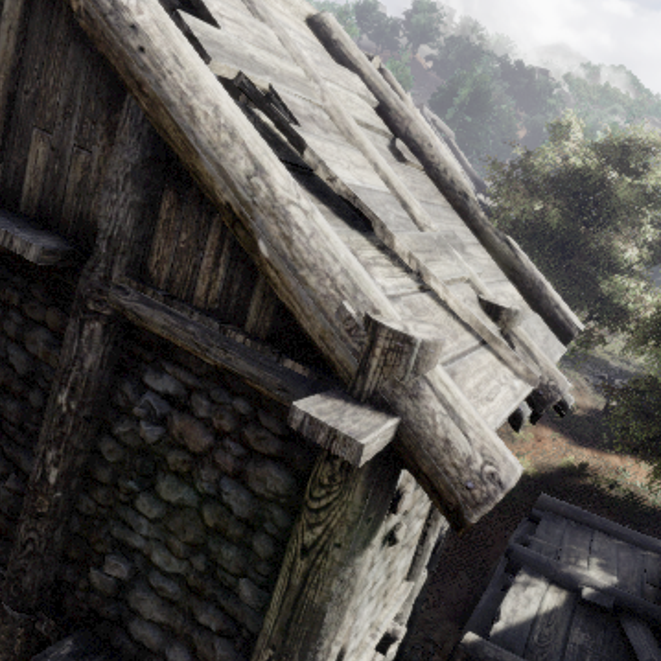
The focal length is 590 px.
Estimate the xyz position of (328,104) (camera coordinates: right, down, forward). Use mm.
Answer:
(16, -2498, 6513)

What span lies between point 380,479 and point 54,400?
2.76 meters

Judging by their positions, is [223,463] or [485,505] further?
[223,463]

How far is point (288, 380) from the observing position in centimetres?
400

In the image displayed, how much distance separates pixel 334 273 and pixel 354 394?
79 centimetres

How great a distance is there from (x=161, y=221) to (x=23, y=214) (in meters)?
1.42

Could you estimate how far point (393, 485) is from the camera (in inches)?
150

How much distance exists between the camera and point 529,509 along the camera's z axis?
1481 centimetres

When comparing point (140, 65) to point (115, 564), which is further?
point (115, 564)

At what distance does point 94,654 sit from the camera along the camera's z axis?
4.95m

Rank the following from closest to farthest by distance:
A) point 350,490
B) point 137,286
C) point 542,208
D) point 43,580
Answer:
point 350,490, point 137,286, point 43,580, point 542,208

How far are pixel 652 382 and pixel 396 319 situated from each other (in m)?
12.5

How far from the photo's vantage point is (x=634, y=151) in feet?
52.7

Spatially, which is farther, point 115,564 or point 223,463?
point 115,564

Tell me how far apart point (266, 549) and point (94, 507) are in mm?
1592

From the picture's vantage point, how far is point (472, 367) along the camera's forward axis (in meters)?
4.54

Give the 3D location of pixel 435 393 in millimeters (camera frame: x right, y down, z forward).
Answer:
(657, 380, 3552)

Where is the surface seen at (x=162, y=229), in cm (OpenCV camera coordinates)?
(-120, -75, 455)

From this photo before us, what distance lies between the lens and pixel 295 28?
7951 millimetres

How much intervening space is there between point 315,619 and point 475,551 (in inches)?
404

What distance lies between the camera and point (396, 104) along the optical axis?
27.3 ft

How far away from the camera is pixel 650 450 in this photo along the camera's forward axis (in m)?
11.6

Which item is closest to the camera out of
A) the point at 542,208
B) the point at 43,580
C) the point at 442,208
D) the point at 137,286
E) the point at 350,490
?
the point at 350,490
